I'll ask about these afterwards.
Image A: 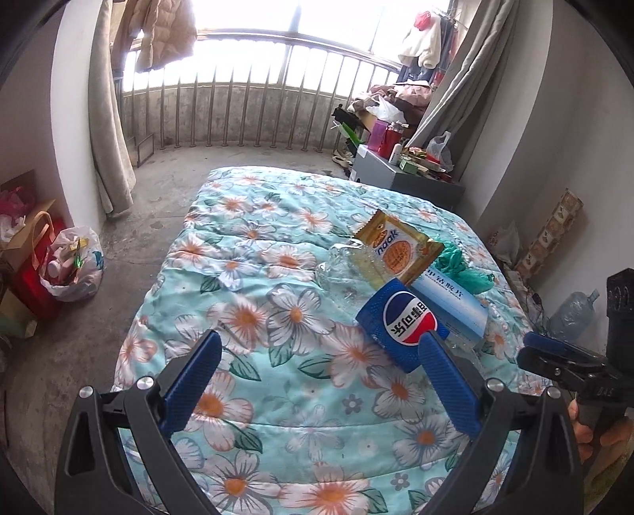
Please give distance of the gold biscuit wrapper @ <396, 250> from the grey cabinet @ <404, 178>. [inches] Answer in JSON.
{"value_in": 33.1}

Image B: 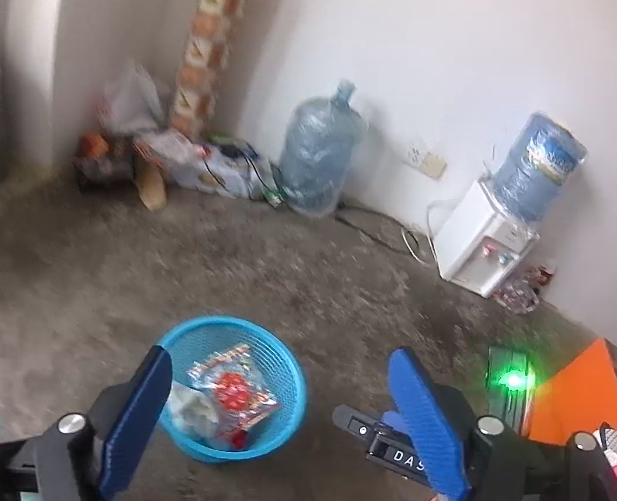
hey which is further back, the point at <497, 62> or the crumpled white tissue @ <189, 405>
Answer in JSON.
{"value": "point at <497, 62>"}

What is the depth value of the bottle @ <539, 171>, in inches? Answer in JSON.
{"value_in": 41.4}

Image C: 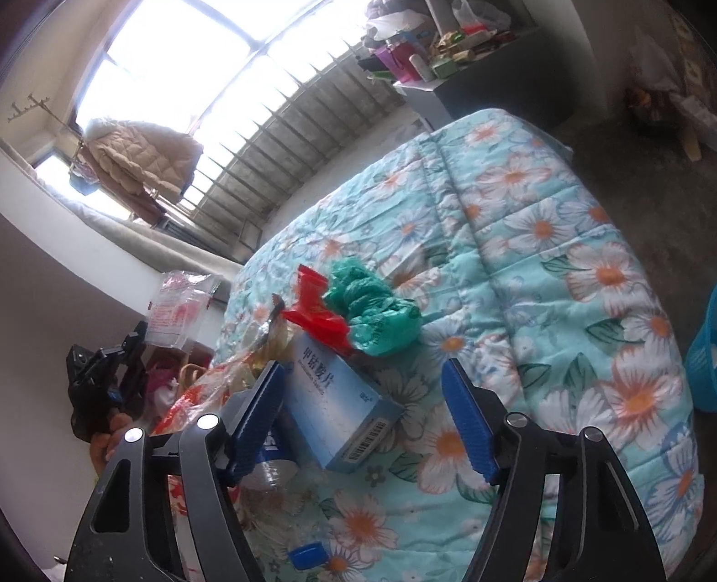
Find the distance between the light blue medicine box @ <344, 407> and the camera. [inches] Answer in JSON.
{"value_in": 7.4}

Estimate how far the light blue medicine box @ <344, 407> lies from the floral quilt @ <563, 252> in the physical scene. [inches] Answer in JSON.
{"value_in": 7.9}

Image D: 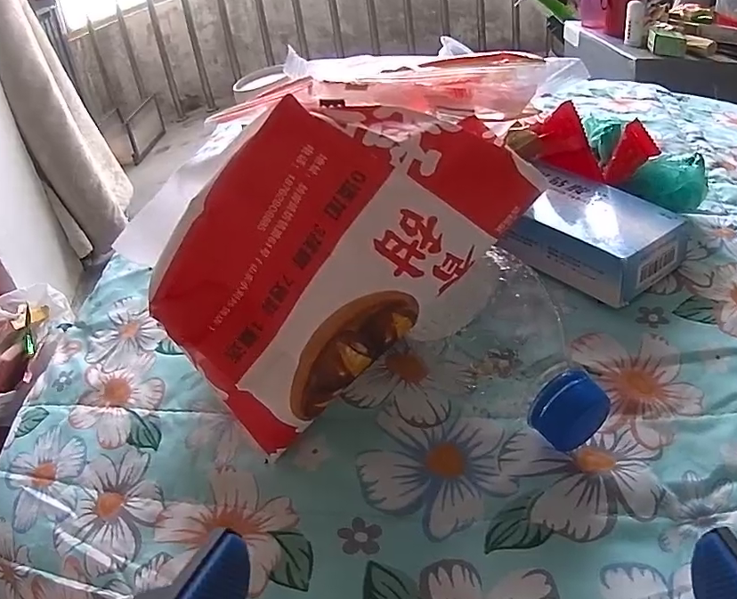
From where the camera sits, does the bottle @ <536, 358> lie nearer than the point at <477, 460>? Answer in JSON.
{"value": false}

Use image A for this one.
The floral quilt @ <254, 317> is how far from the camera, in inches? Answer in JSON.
{"value_in": 8.9}

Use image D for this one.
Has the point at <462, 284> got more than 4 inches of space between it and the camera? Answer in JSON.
{"value": true}

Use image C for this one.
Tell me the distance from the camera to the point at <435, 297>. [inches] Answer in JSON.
{"value_in": 8.7}

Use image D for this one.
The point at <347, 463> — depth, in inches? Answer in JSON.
{"value_in": 9.2}

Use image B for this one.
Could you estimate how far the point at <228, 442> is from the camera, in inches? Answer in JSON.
{"value_in": 22.6}

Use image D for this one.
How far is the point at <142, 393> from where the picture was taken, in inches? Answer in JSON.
{"value_in": 11.4}

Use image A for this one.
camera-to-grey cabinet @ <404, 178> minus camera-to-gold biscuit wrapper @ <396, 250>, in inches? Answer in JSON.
{"value_in": 27.5}

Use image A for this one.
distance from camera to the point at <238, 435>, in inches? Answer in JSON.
{"value_in": 5.8}

